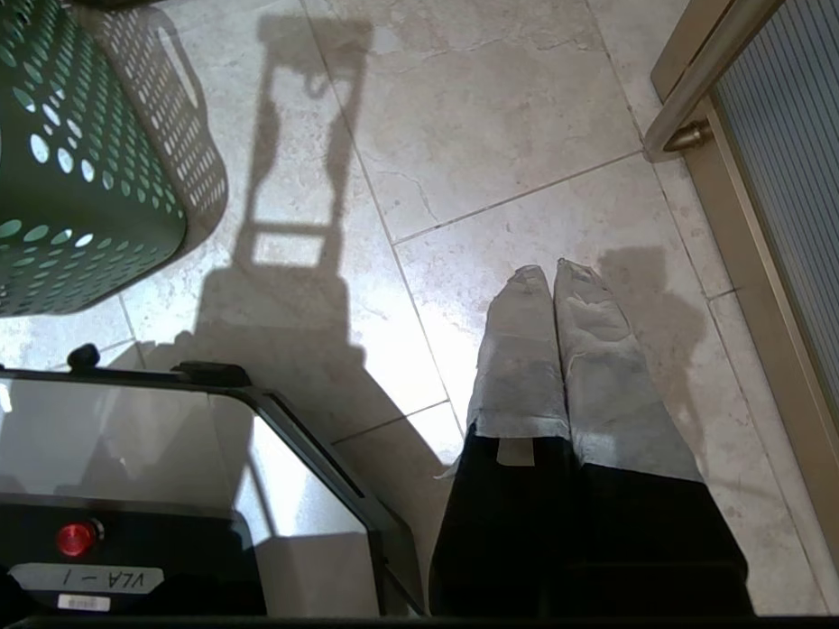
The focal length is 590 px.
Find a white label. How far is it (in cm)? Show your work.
Location: (87, 577)
Edge pixels: (13, 576), (161, 581)
Size in the image = sqrt((161 - 13)^2 + (581 - 576)^2) = 148 px
Real size: about 10.9 cm
Depth = focal length * real size / size in the image = 590 * 10.9 / 148 = 43.5 cm
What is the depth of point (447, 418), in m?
0.66
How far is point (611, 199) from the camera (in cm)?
67.1
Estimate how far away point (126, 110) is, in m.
0.63
